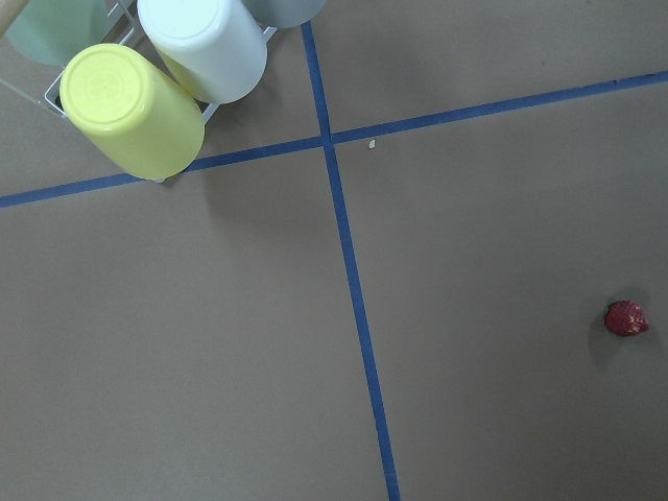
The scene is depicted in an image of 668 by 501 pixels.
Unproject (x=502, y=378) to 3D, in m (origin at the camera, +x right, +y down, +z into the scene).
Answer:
(0.146, 0.108, 0.421)

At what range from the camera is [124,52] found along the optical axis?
284 mm

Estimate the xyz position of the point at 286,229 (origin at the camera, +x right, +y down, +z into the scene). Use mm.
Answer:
(-43, -22, 433)

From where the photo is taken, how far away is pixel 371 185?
43.4cm

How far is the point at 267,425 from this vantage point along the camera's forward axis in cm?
42.2

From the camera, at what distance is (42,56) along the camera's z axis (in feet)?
1.21

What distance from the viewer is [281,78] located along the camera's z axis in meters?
0.44

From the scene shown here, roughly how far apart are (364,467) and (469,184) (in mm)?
263

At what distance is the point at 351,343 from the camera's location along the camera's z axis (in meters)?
0.42

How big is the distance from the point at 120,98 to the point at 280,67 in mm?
194

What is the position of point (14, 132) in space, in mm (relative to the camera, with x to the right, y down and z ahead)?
(-294, -111, 443)

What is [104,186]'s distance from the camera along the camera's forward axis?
0.44 m

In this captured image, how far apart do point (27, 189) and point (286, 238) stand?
0.24 metres

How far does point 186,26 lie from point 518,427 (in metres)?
0.40

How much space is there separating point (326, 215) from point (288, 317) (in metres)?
0.10

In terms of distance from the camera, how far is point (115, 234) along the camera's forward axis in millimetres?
435

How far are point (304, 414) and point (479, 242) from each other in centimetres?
21.5

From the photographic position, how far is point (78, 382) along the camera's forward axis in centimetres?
42.8
